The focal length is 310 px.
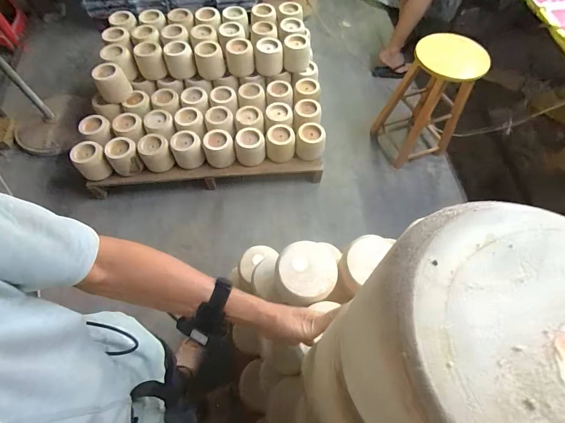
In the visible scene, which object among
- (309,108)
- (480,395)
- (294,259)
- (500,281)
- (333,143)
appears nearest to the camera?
(480,395)

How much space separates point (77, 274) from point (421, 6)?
7.145ft

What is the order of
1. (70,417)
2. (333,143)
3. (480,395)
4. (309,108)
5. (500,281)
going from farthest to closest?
(333,143), (309,108), (70,417), (500,281), (480,395)

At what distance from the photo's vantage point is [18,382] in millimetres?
235

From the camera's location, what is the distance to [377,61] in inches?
78.15

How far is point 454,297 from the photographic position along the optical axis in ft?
0.422

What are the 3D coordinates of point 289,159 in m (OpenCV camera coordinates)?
(0.034, -0.256, 1.489)

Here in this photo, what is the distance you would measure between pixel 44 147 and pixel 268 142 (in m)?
1.268

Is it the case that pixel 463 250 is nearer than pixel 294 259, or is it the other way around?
pixel 463 250

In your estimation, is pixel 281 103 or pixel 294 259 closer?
pixel 294 259

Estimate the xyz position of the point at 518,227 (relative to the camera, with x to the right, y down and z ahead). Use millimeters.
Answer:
(113, 7, 147)

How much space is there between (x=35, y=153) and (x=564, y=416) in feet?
7.060

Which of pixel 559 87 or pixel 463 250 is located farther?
pixel 559 87

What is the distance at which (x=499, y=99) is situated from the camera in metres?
2.034

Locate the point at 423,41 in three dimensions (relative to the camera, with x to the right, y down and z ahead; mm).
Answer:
(622, -747, 1343)

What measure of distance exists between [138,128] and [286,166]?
71.8 cm

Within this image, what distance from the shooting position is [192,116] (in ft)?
4.815

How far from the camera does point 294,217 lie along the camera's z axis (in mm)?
1580

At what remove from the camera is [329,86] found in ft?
5.899

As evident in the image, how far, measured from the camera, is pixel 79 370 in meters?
0.309

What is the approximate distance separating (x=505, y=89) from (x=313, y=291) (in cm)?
213.2

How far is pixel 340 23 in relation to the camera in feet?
7.367

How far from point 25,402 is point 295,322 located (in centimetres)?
27.0
